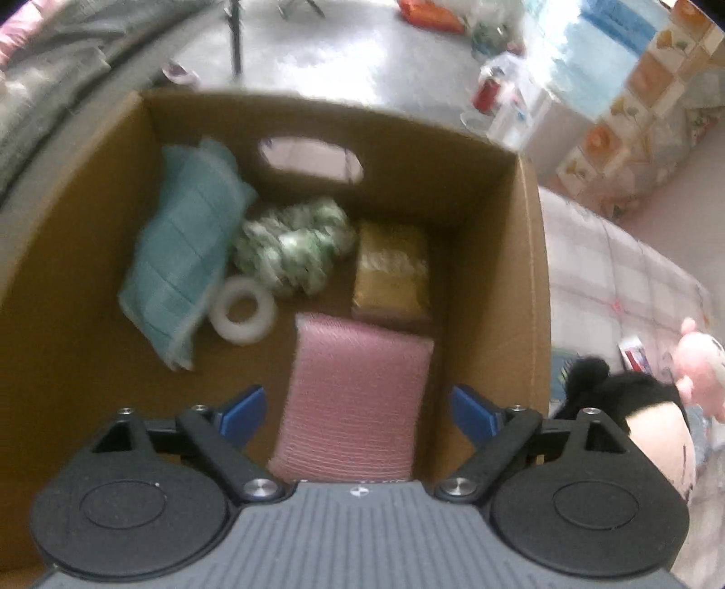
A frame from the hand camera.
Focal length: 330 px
If I'm looking through this camera, how far away is the point at column 254, row 526, in inches? Leave out the unit.
1.8
what depth is the point at column 390, row 252 at
I need it in inches. Leave out the unit.
9.4
Checking: how far is the point at column 535, row 116 from my camera right now, in inches? Leave out the unit.
26.1
If I'm looking through this camera, how far away is the point at column 116, row 330, in inches? Leave out the unit.
8.3
Along the viewing direction, how far away is the point at column 419, row 103, in inches? Leave out the unit.
40.7
What distance separates the point at column 200, row 425 from the camera, in inches? Leave out the unit.
3.1
